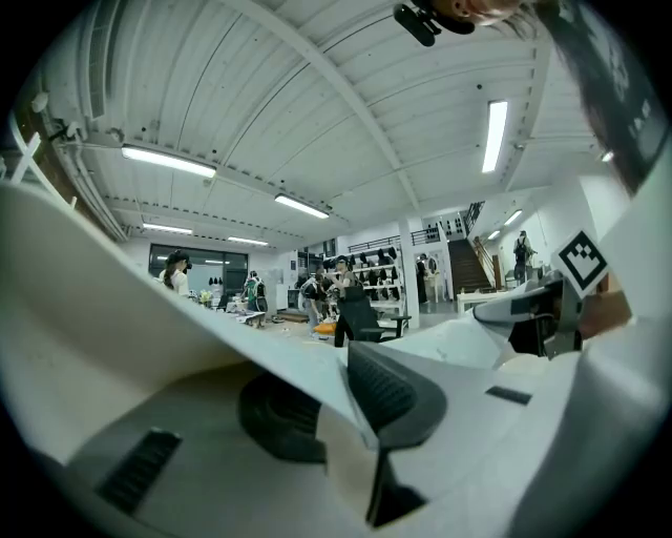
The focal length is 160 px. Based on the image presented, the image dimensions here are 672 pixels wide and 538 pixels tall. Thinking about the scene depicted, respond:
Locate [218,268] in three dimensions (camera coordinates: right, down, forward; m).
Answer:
(-3.631, 0.020, 4.295)

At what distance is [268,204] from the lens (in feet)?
10.200

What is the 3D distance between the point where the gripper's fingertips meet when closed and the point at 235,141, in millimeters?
2472

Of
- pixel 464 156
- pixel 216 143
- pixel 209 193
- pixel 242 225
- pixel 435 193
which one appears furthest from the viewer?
pixel 242 225

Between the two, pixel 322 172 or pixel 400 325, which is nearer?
pixel 400 325

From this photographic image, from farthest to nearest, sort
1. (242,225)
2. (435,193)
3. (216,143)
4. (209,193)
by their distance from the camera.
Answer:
(242,225)
(435,193)
(209,193)
(216,143)

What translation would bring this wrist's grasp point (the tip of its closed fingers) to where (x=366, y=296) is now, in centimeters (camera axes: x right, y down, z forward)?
(39.5, 31.7, 186.1)

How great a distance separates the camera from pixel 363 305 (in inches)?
72.79

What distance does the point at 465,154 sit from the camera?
1692mm

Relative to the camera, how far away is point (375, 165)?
2.194 metres

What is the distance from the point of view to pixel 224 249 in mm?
4255

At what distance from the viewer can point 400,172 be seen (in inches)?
82.16

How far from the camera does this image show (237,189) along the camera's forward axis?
7.988ft

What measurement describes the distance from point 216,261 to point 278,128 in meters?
4.381

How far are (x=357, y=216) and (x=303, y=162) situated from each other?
90.59 inches

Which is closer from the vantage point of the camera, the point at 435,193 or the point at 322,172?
the point at 322,172

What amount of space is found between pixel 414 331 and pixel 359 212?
3072 millimetres

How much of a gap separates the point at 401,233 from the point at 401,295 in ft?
4.826

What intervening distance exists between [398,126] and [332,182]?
1.419 metres

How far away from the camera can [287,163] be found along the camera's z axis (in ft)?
6.685

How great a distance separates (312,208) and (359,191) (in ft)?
3.292

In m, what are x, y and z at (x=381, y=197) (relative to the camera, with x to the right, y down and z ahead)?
(0.985, -1.509, 3.130)

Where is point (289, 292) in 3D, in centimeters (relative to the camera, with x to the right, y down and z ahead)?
(-160.7, 86.8, 536.3)

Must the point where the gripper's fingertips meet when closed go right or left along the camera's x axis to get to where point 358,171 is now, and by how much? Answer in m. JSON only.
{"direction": "right", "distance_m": 0.374}

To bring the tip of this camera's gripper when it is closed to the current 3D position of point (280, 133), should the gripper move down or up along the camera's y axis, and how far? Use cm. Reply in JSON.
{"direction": "up", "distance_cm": 167.4}

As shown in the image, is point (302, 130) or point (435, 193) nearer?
point (302, 130)

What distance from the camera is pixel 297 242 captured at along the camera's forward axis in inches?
196.41
